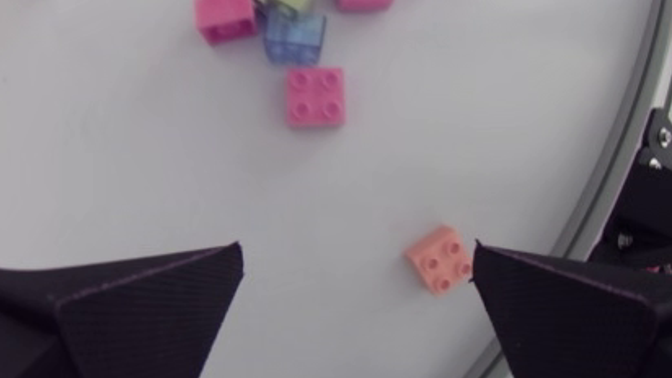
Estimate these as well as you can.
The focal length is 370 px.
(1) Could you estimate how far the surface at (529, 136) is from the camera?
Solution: In camera coordinates, the surface at (529, 136) has a depth of 23.1 cm.
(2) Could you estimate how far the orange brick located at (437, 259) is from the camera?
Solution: In camera coordinates, the orange brick located at (437, 259) has a depth of 20.7 cm.
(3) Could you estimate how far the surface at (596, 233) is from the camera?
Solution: In camera coordinates, the surface at (596, 233) has a depth of 20.4 cm.
